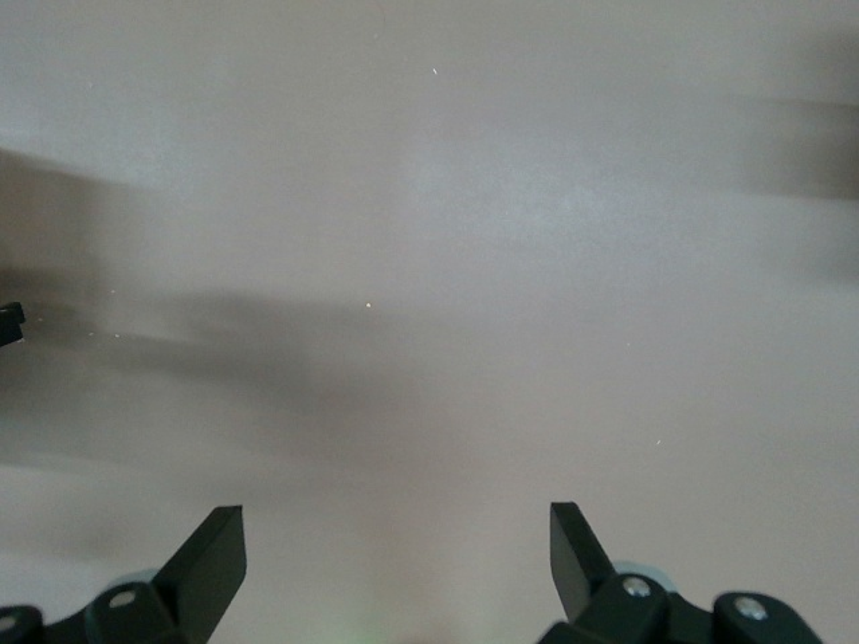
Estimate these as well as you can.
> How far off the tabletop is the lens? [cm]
61.1
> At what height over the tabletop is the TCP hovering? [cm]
46.0
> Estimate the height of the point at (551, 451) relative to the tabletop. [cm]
0.0
